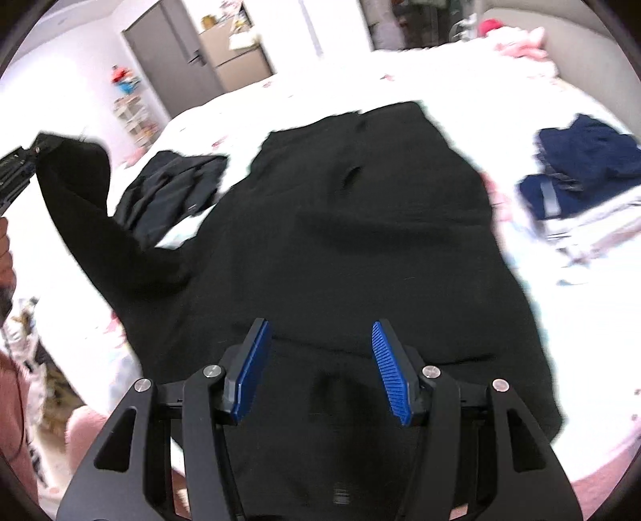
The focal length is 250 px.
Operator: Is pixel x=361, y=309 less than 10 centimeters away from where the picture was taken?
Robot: no
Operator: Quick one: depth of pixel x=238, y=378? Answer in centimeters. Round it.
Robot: 7 centimeters
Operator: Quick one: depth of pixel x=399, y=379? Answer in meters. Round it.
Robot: 0.07 meters
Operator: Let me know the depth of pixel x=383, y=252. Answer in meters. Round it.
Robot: 0.23 meters
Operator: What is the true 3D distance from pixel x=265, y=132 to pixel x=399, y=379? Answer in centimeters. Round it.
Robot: 65 centimeters
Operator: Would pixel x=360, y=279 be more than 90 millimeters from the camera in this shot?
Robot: yes
